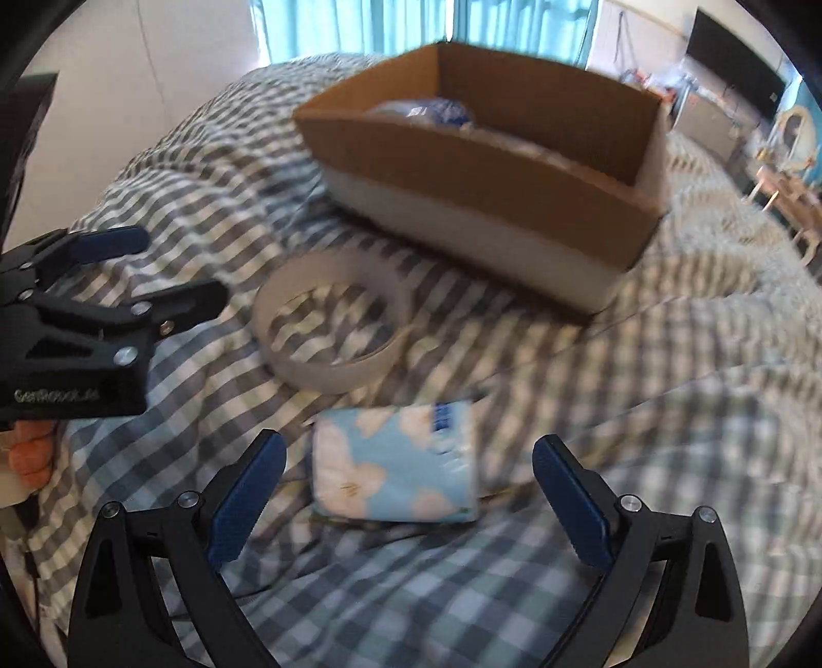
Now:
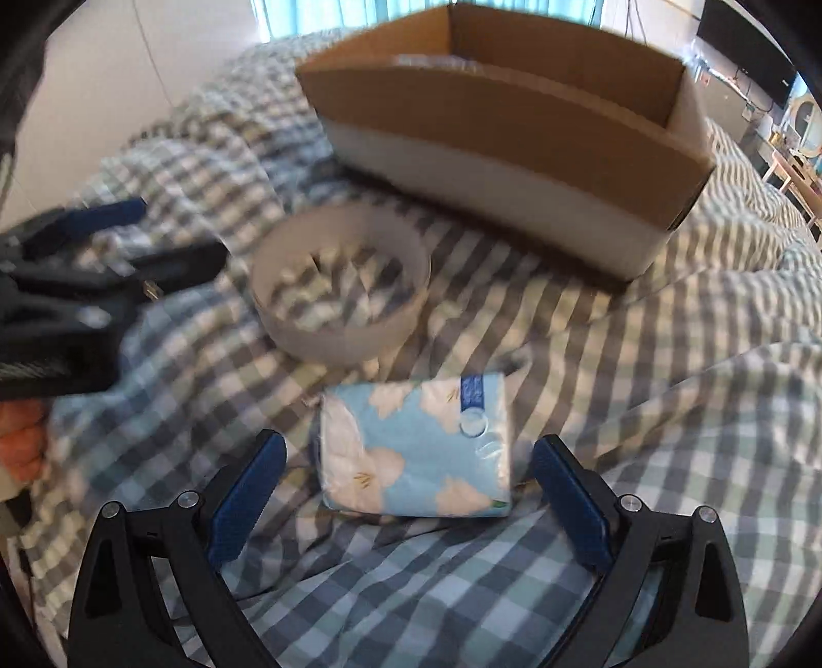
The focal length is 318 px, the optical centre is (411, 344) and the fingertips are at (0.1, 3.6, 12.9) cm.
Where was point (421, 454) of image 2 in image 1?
[400, 468]
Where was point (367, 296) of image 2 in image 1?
[355, 331]
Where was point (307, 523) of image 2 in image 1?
[302, 528]
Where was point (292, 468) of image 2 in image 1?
[288, 481]
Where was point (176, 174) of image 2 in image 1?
[181, 206]
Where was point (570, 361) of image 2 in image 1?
[534, 389]
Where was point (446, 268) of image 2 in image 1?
[427, 304]
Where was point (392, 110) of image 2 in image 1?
[380, 162]
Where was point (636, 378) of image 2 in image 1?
[593, 403]
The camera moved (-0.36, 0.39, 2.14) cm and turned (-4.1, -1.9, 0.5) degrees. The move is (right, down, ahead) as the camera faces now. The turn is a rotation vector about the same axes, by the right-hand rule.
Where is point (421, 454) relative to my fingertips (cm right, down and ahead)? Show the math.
Same point in image 1: (400, 468)
Lens distortion: too large to triangulate
Depth by eye ~ 10.6 cm
Right of the camera = (x - centre x) * depth / focal length = (421 - 411) * 10.6 / 318 = 0.3 cm
Down from the camera = (y - centre y) * depth / focal length = (454 - 344) * 10.6 / 318 = 3.7 cm
From the fingertips = (right, down, depth) - fingertips = (0.3, 3.7, 10.6) - (0.1, 3.6, 12.9) = (0.2, 0.1, -2.3) cm
Between the fingers? yes
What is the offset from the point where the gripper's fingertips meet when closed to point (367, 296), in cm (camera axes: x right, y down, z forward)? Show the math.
Same point in image 1: (355, 331)
Lens distortion: small
With the camera's turn undone = (355, 331) rotated by (4.1, 1.9, -0.5) degrees = (365, 309)
Parallax in y = 309 - 296 = 13 px
Pixels from centre = 309 - 344 = -35 px
Depth = (focal length * move down - pixels from centre * move ahead) / parallax = (318 * 0.39 - (-35) * 2.14) / 13 = (124.02 - (-74.9)) / 13 = 198.92 / 13 = 15.3 cm
Right of the camera = (x - centre x) * depth / focal length = (367 - 411) * 15.3 / 318 = -2.1 cm
Down from the camera = (y - centre y) * depth / focal length = (296 - 344) * 15.3 / 318 = -2.3 cm
From the fingertips = (right, down, depth) - fingertips = (-2.1, -2.3, 15.3) - (0.1, 3.6, 12.9) = (-2.2, -5.9, 2.4) cm
Between the fingers? no
